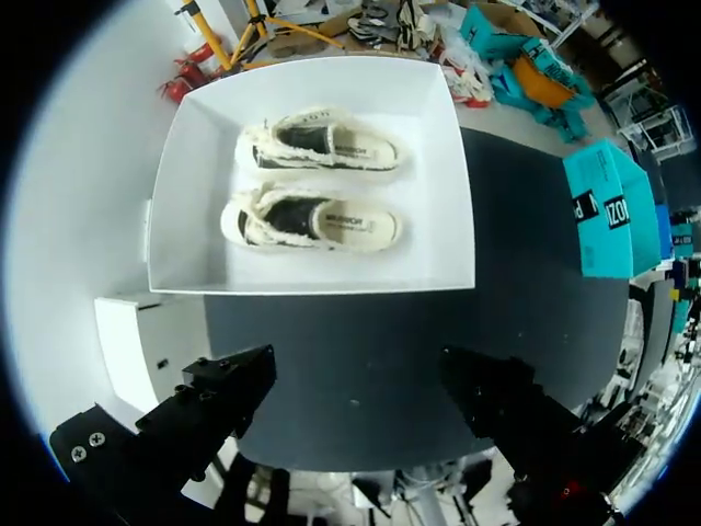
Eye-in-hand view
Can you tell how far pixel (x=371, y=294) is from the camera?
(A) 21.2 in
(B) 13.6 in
B
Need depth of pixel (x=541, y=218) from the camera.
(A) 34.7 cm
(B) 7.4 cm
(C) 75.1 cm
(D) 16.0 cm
A
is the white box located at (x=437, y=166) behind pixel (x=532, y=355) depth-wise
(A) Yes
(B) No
B
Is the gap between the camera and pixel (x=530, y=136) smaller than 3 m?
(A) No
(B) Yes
B
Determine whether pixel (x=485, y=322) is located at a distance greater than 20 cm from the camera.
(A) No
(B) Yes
B
